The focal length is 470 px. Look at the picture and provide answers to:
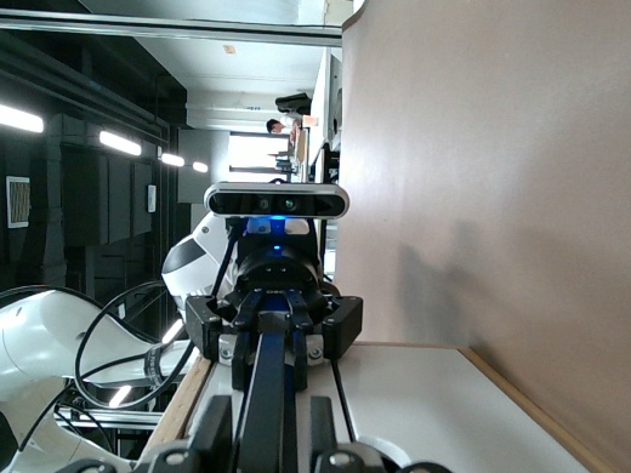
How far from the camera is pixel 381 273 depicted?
2.387ft

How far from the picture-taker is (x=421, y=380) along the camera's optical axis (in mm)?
295

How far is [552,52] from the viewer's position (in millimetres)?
280

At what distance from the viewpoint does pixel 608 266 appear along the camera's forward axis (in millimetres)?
221

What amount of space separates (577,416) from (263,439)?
0.173 metres

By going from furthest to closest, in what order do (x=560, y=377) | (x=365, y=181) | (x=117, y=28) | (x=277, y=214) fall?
(x=117, y=28)
(x=365, y=181)
(x=277, y=214)
(x=560, y=377)

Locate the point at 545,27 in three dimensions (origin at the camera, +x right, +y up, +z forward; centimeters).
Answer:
(13.8, 12.6, 28.9)

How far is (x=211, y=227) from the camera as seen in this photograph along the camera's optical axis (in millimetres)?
469

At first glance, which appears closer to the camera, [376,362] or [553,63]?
[553,63]

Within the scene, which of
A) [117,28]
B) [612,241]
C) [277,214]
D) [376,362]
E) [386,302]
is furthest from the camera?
[117,28]

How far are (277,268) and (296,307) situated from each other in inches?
2.09

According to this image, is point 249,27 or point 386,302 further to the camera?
point 249,27

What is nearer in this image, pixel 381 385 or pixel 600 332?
pixel 600 332

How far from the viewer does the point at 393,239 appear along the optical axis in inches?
25.80

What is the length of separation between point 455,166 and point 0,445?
664 mm

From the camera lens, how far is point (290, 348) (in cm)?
28.0

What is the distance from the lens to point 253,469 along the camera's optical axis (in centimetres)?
13.5

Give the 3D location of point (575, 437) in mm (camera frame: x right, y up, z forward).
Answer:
(131, -101, 235)

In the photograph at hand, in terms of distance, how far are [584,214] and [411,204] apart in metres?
0.331

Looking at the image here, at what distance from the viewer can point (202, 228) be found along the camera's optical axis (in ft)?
1.563

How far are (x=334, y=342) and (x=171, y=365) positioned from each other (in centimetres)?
34.6

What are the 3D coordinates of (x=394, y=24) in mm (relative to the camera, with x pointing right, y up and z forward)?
(119, 319, 720)

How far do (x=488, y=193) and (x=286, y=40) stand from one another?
3.728 feet
